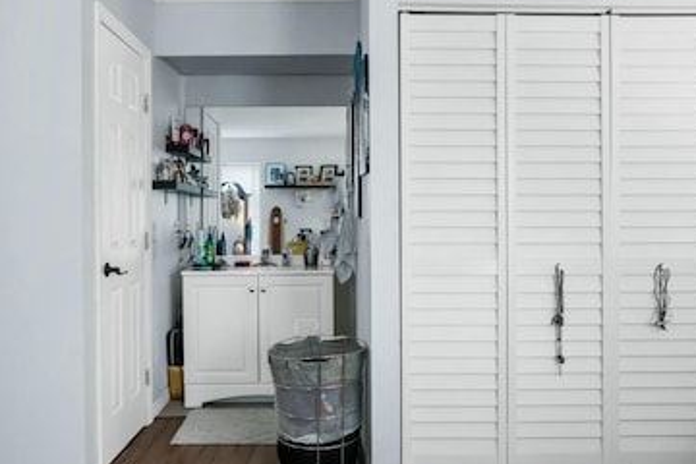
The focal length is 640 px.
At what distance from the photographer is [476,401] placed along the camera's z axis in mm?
2787

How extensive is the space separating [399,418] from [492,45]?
167cm

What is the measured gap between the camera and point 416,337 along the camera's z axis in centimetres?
278

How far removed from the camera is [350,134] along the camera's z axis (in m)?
3.95

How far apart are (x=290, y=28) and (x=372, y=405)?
2385 mm

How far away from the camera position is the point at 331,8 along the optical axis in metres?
3.99

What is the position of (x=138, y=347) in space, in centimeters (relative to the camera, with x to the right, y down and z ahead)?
(-118, 65, 354)

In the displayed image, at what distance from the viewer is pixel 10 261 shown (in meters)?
2.72

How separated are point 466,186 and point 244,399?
2249mm

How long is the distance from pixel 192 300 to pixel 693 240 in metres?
2.84

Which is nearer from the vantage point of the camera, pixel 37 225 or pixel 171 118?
pixel 37 225

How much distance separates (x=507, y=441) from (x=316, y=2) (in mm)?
2766

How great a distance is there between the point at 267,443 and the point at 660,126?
247 cm

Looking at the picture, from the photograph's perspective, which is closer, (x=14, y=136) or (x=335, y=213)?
(x=14, y=136)

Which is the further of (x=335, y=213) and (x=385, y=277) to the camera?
(x=335, y=213)

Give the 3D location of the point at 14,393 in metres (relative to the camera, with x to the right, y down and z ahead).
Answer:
(-1.45, 0.70, 2.72)

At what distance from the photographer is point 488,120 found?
110 inches

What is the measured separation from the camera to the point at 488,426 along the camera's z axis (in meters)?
2.79

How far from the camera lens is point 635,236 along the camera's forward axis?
9.33 feet

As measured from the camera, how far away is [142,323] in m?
3.63

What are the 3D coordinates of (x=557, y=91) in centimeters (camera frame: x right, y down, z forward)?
(91, -61, 283)
